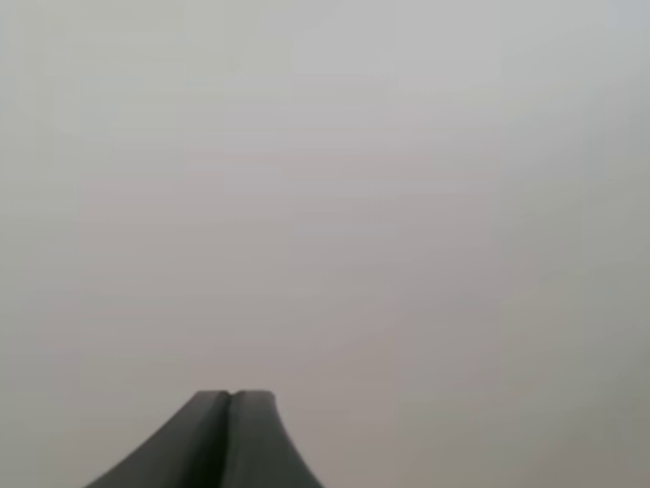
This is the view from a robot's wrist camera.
1. Can you tell how far the surface at column 253, row 383 is from the camera?
523 mm.
2. Find the distance between the surface at column 33, row 191 and the surface at column 61, row 294.
90 mm.
3. Tell me the distance from the viewpoint to the surface at column 61, row 294.
522 mm.
4. What is the distance between the surface at column 391, row 142 and the surface at column 599, row 280, measured point to point?
207 mm.
5. depth of the surface at column 391, row 142
535 mm.
6. How far is the surface at column 599, row 280 from where the picture was taken?
536 mm.
